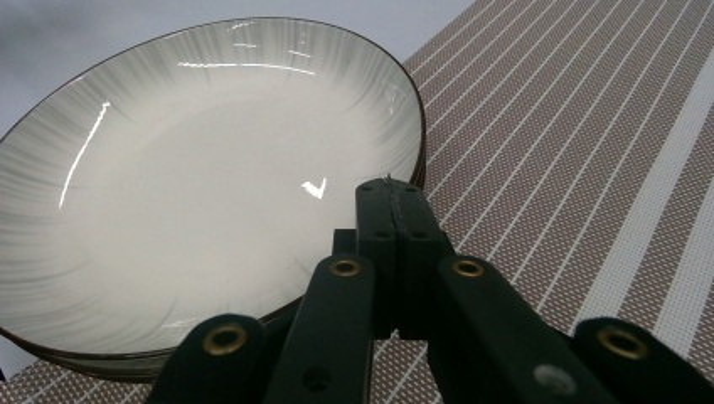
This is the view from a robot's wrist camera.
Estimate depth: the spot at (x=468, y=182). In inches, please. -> 7.0in.
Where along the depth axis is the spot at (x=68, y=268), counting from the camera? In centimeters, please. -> Roughly 15.3cm from the viewpoint.
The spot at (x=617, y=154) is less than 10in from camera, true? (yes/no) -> yes
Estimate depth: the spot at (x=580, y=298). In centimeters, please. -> Its depth is about 14.0cm.
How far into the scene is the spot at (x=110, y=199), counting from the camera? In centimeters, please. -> Its depth is about 18.5cm.
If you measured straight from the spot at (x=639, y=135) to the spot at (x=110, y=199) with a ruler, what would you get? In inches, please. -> Estimated: 10.7in.
